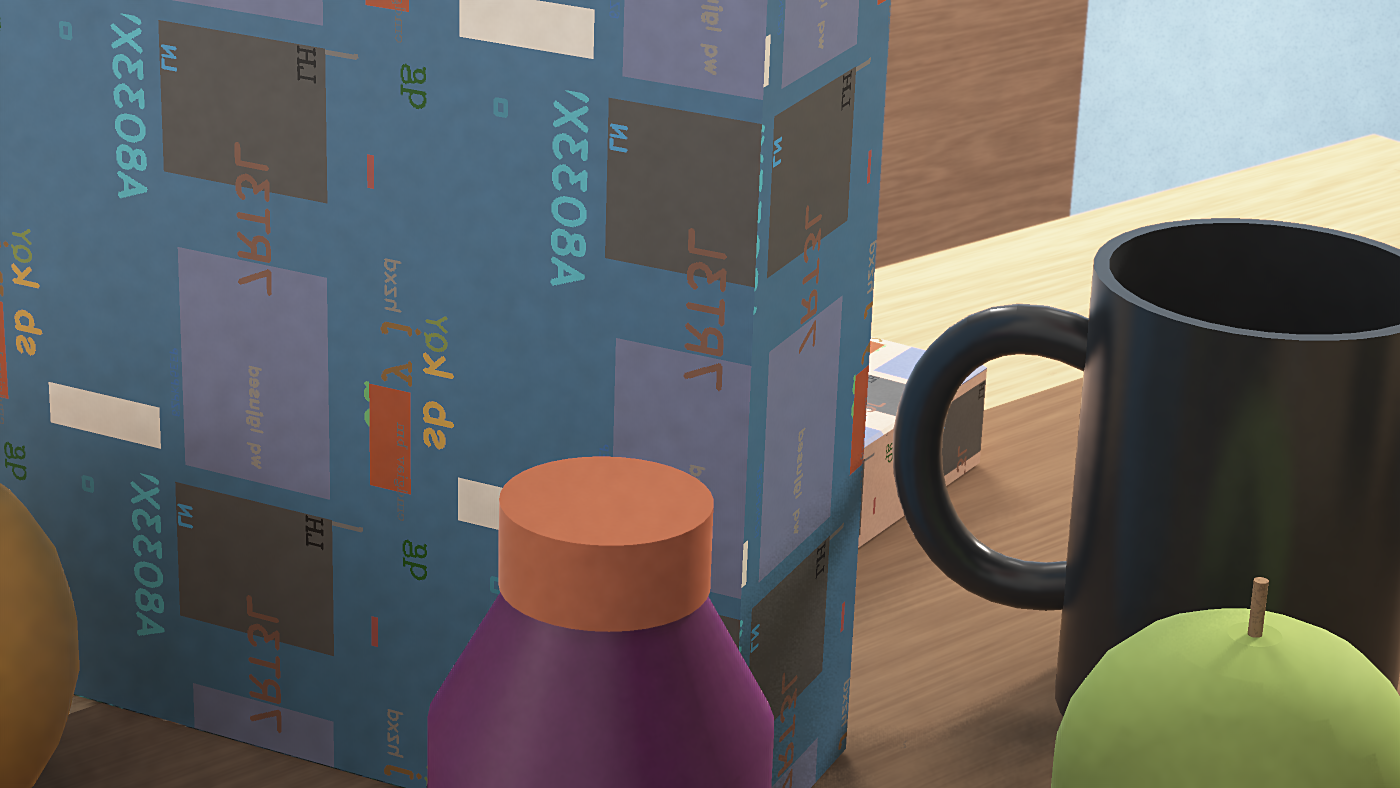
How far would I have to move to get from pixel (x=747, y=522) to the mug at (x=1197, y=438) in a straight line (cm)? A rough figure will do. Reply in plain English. Straight line: 9 cm.
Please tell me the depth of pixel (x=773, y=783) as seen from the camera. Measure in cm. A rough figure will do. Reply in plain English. Looks like 54 cm.
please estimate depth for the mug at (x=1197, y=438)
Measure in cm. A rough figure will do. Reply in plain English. 55 cm, roughly.
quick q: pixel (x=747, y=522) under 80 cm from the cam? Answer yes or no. Yes
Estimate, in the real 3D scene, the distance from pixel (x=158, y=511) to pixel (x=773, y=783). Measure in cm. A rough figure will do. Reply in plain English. That's roughly 13 cm.
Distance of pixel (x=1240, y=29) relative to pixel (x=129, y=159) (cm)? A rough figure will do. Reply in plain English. They're about 335 cm apart.
